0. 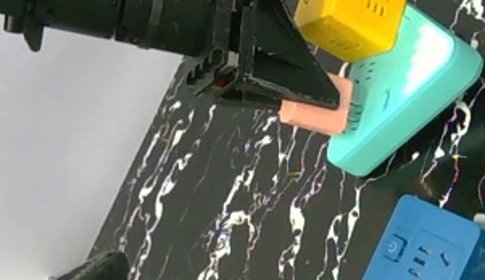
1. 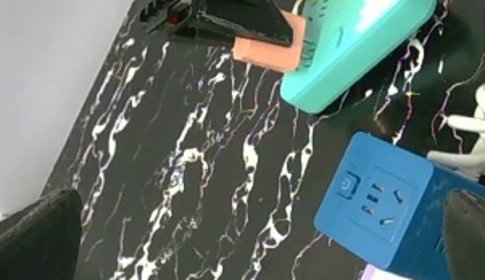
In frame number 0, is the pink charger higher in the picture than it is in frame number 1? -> No
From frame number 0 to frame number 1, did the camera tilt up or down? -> Down
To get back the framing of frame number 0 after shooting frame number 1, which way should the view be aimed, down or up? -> Up
